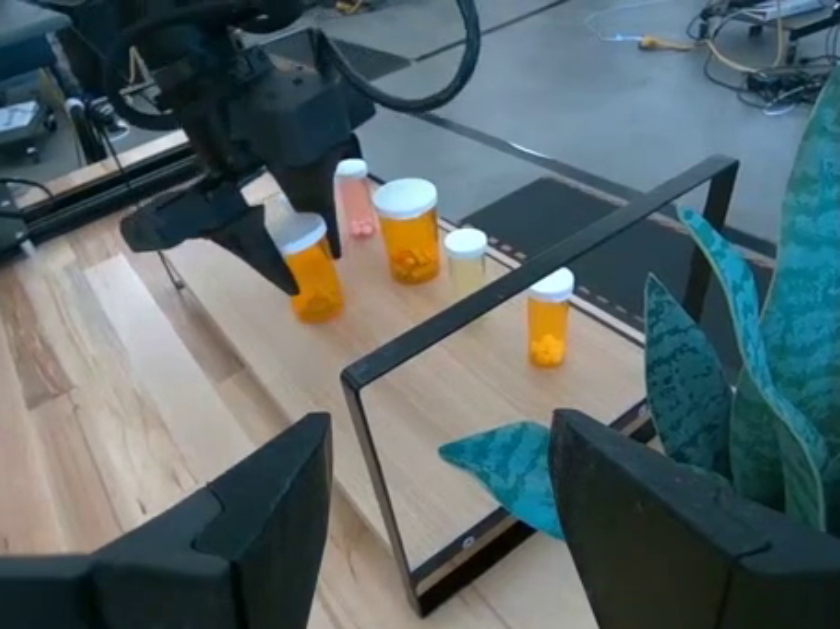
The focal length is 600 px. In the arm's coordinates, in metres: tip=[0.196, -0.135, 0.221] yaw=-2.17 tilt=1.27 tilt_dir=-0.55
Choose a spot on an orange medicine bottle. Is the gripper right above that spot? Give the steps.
Orange medicine bottle: pixel (312, 277)
Where the gripper would land: below the picture
Error right in the picture ≈ -0.085 m
Error up in the picture ≈ 0.274 m
Picture right, in the arm's axes = (cos(yaw), sin(yaw)) = (cos(-2.17), sin(-2.17)) = (-0.564, -0.826)
Picture up, in the arm's axes = (-sin(yaw), cos(yaw)) = (0.826, -0.564)
Move = error right × picture right + error up × picture up = -0.085 × (-0.564, -0.826) + 0.274 × (0.826, -0.564) = (0.274, -0.084) m
Target = tip + move = (0.196, -0.135) + (0.274, -0.084) = (0.470, -0.219) m
Distance to move = √(0.274² + (-0.084)²) = 0.287 m
Lined up (within 0.02 m)? 0.287 ≥ 0.02, so no
